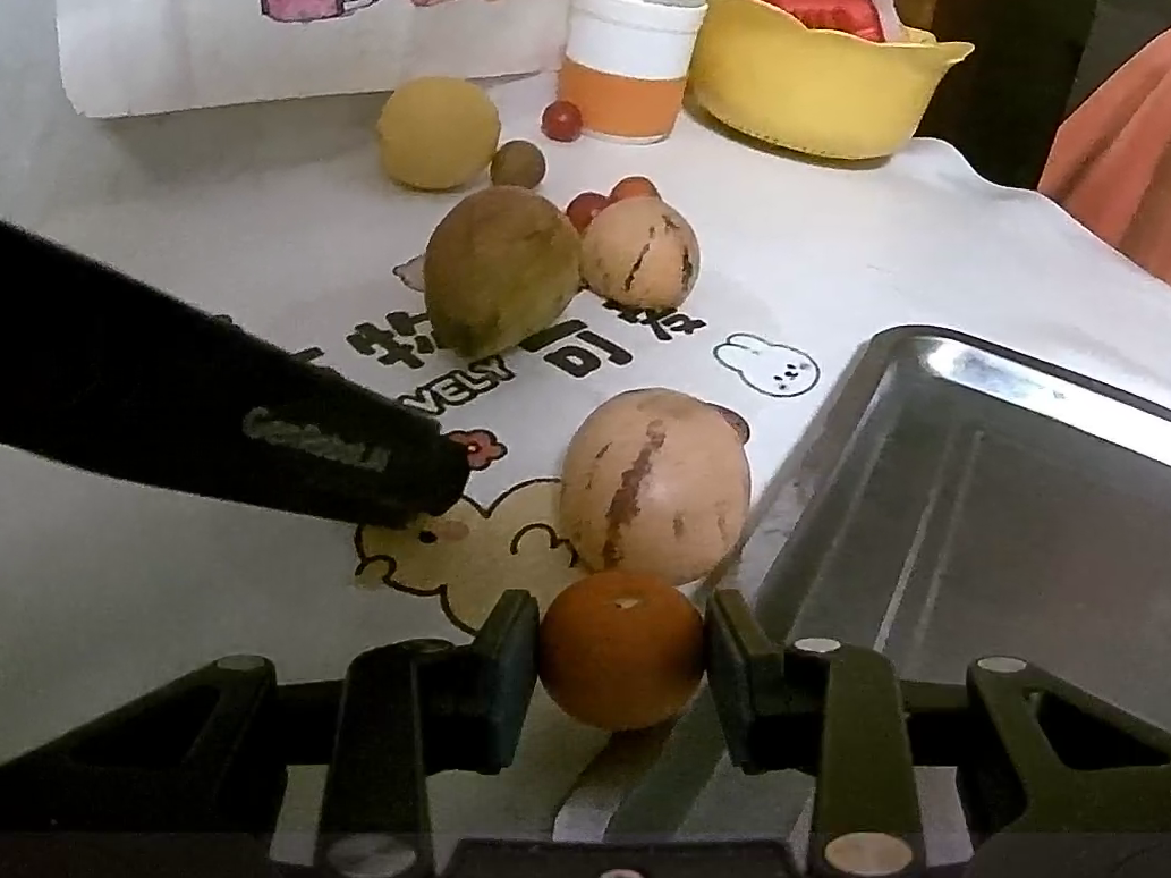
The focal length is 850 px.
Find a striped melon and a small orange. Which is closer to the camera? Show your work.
Striped melon: at (655, 486), depth: about 19.7 cm
Small orange: at (621, 650), depth: about 13.2 cm
Compare the depths: 13.2 < 19.7
Closer to the camera: small orange
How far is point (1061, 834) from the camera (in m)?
0.05
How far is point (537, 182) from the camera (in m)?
0.41
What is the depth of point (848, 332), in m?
0.36
